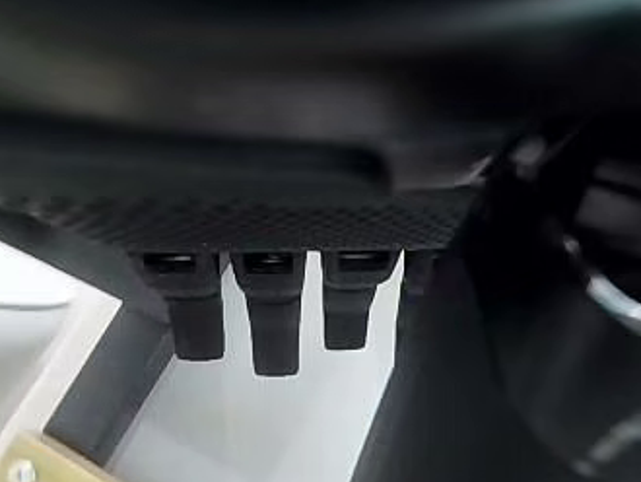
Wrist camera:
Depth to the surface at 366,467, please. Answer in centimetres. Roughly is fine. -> 7 cm.
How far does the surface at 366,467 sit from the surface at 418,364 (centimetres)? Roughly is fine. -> I'd say 2 cm.
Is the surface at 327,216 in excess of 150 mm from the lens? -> no
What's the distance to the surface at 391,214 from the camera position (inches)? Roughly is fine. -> The depth is 3 in.
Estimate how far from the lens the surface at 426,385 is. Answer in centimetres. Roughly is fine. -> The surface at 426,385 sits about 6 cm away.
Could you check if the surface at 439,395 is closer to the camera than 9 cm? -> yes
